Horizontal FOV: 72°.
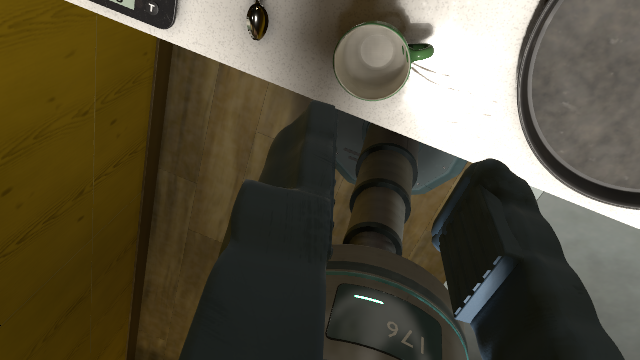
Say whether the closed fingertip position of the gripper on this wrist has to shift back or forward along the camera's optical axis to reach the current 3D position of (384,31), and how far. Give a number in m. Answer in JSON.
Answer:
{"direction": "forward", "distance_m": 0.363}

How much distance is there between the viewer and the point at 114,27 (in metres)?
1.23

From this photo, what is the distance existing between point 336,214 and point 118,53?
99.3 centimetres

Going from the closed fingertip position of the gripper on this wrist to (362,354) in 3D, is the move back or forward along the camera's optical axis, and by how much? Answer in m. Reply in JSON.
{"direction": "forward", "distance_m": 0.334}

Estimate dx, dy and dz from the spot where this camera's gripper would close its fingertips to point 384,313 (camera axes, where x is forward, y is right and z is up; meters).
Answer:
(0.386, 0.077, -0.175)

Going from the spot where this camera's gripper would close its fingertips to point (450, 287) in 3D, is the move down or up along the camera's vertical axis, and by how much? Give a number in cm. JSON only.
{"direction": "down", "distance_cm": 4.3}

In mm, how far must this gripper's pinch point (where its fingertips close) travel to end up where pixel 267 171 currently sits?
37

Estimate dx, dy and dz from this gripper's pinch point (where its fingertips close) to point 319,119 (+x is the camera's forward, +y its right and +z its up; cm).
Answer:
(-2.1, -0.2, 0.7)

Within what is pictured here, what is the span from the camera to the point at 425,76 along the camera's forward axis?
1.782 ft

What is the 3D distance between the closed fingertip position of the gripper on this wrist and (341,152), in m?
1.29

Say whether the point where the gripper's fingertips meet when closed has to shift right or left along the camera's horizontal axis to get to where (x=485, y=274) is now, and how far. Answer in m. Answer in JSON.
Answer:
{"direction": "right", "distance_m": 0.041}

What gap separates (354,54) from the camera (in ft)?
1.75

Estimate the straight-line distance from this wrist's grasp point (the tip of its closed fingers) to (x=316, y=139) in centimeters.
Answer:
3.1

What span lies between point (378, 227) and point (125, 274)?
5.287ft

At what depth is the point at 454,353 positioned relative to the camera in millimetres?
563

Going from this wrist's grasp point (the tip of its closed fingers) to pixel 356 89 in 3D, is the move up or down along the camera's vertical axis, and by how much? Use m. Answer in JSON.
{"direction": "up", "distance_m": 0.097}

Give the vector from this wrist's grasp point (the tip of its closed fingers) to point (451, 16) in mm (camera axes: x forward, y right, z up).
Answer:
(351, 149, 177)

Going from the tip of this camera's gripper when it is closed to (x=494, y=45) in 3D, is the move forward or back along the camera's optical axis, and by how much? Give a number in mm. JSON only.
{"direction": "forward", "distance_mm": 357}

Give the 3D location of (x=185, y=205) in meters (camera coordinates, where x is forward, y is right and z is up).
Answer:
(1.980, -0.609, -0.115)

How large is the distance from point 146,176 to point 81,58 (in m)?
0.75
